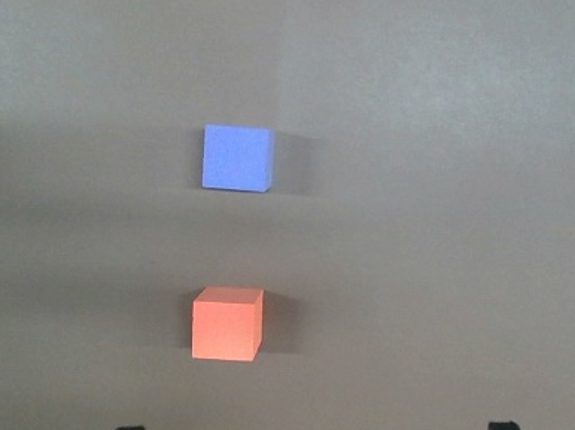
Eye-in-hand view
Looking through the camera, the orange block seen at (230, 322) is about 58.9 cm away.
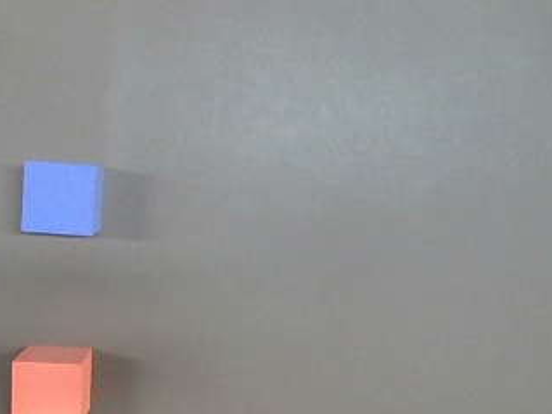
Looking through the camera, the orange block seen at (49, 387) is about 56.3 cm away.
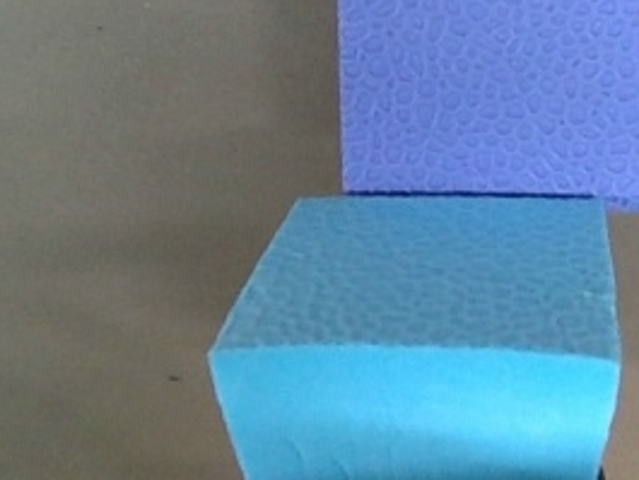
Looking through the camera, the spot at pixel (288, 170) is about 26.0 cm away.
